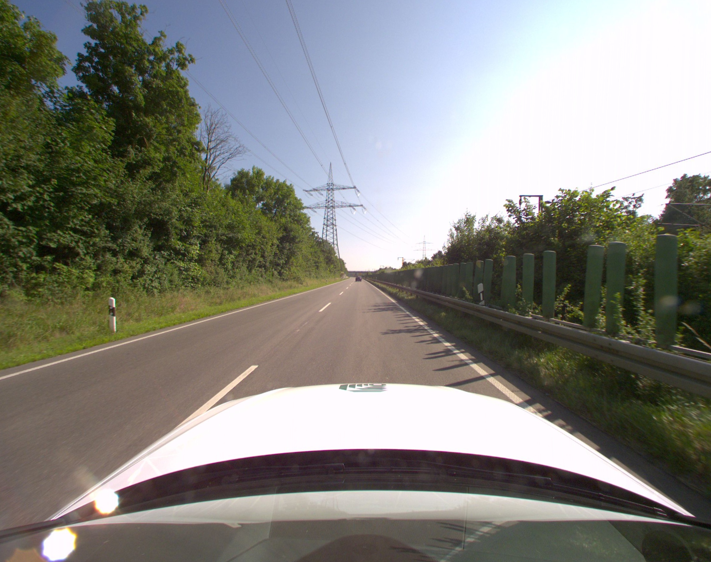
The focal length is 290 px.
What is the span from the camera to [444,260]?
1788 cm

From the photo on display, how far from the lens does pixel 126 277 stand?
12.4 m

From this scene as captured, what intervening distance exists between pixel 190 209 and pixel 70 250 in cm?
592

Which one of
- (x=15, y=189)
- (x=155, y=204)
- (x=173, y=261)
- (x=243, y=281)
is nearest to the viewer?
(x=15, y=189)

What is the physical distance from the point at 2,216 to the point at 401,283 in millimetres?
20826

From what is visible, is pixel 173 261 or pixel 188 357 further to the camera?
pixel 173 261

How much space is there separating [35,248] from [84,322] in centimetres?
334

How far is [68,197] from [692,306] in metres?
15.7

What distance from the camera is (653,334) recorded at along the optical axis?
3203 millimetres

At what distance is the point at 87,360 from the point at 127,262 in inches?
353

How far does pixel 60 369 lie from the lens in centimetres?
504

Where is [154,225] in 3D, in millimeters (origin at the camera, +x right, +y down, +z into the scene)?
(-11275, -3079, 16202)

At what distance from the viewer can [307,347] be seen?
625cm

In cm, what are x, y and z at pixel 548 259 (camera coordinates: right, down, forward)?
(353, -39, 521)

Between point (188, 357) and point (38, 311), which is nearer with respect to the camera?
point (188, 357)

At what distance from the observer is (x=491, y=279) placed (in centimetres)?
786

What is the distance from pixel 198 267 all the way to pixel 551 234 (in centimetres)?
1784

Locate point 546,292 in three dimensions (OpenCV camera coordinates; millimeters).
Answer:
(3486, 209, 5191)

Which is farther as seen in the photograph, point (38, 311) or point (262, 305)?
point (262, 305)

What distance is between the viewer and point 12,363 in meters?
5.22

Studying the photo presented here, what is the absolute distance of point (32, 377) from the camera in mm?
4570

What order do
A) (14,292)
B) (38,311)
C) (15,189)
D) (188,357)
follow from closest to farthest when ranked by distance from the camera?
(188,357)
(38,311)
(15,189)
(14,292)

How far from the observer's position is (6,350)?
6653mm
